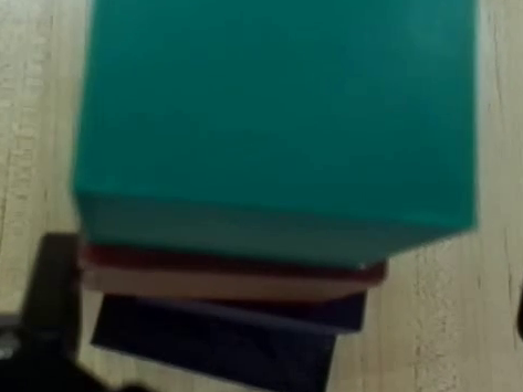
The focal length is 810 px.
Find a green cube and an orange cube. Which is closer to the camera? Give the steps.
Green cube: at (278, 32), depth ≈ 9.2 cm
Orange cube: at (220, 283), depth ≈ 14.4 cm
Depths: 9.2 < 14.4
Closer to the camera: green cube
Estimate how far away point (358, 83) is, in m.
0.09
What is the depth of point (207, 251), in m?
0.13
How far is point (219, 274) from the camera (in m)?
0.14
